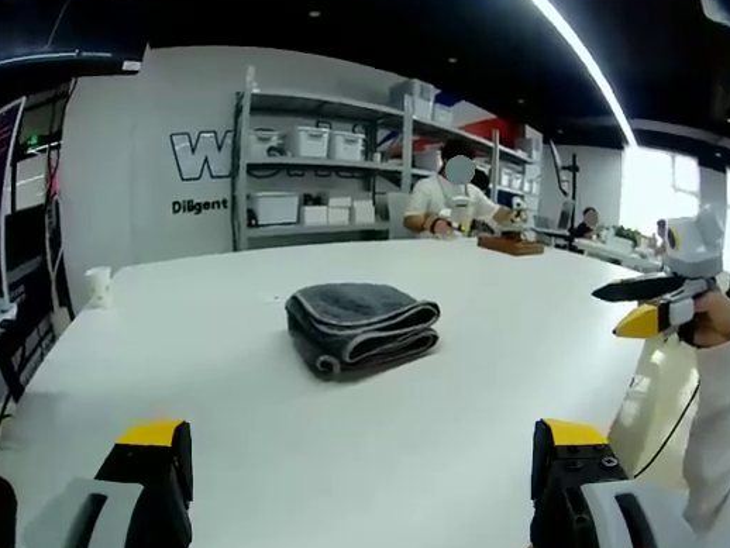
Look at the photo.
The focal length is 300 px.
The estimated length of the dark grey towel is 21.4 cm.
The white cup @ (100,295) and the dark grey towel @ (347,326) sit about 59.0 cm from each other.
When the dark grey towel and the white cup @ (100,295) are compared by camera distance, the farther is the white cup.
